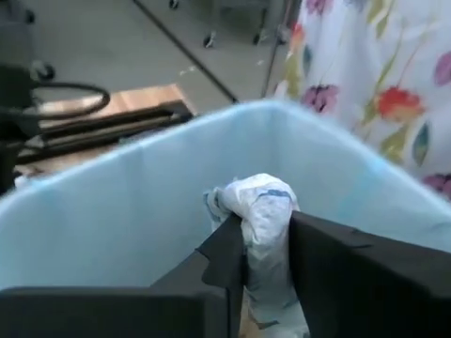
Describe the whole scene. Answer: Black gripper jaws hold a crumpled white item over a container with a pale blue lining. Behind it are a gray floor with some wheeled furniture legs, and dark equipment on a wooden surface at the left. A floral fabric hangs at the upper right.
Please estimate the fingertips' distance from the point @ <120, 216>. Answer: 13.1 centimeters
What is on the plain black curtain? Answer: It's not plain black; it's white with colorful flowers.
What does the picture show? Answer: A black gripper is holding a crumpled whitish item above a light-blue-lined container, with floral fabric nearby.
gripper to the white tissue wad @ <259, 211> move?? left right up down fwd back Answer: 0.2 centimeters left / 1.1 centimeters up / 1.2 centimeters back
